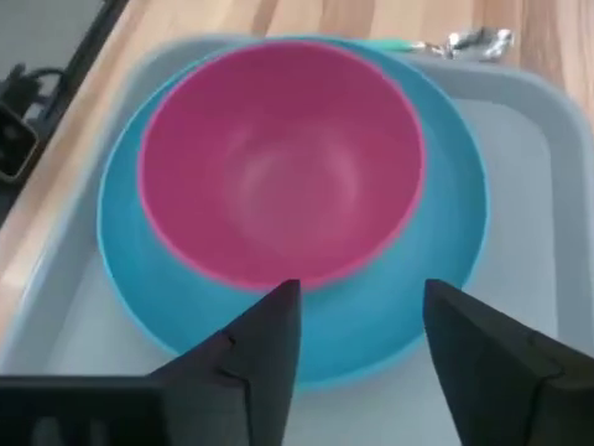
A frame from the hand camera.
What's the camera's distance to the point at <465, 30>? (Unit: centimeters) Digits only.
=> 35.0
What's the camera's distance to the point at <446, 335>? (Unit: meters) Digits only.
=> 0.087
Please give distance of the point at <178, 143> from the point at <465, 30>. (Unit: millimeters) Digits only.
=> 278
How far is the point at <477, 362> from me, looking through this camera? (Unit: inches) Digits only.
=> 2.9
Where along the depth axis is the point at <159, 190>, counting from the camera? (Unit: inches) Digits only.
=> 8.8
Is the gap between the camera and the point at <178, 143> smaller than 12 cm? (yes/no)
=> no
